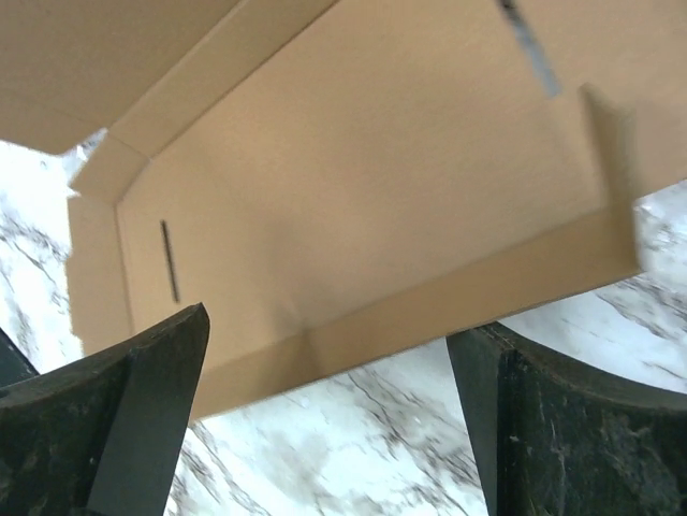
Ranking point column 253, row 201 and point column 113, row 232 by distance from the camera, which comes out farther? point column 113, row 232
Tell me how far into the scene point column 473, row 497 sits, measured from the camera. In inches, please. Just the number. 8.3
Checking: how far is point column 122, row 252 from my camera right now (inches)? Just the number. 10.1
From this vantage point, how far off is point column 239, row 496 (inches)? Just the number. 10.6
